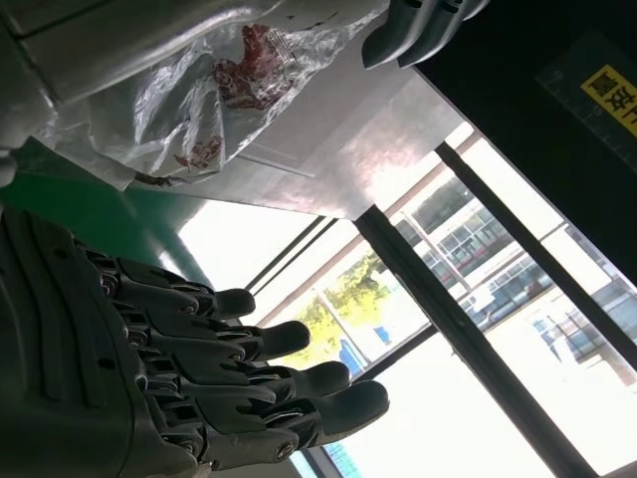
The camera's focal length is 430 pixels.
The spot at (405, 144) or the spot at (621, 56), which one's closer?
the spot at (621, 56)

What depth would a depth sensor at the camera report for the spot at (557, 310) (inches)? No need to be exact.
103in

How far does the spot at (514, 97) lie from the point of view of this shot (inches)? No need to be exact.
14in

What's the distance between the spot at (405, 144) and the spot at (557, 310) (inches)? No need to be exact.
94in

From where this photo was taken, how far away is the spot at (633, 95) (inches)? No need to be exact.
13in

